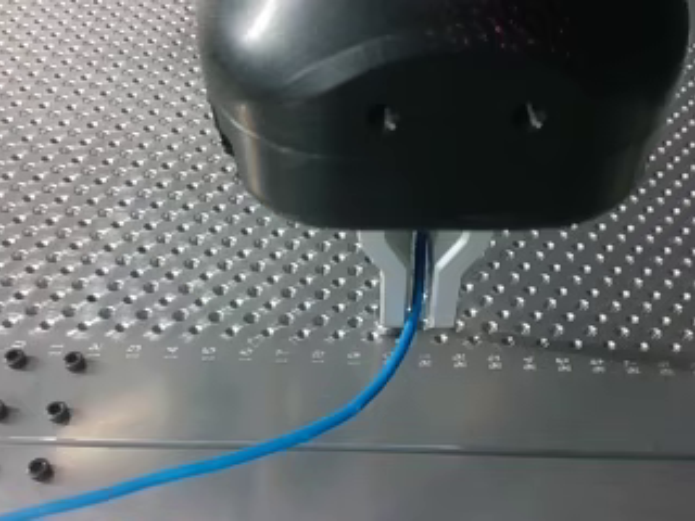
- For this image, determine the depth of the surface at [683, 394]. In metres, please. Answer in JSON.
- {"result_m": 0.364}
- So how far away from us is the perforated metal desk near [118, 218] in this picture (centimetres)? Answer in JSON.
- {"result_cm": 42.8}
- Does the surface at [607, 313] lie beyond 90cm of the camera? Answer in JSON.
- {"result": false}
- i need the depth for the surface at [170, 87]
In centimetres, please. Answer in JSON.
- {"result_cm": 52.8}
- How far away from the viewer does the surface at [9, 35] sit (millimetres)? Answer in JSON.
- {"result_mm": 561}
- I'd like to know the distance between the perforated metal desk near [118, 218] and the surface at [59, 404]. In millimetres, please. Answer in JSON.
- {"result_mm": 138}
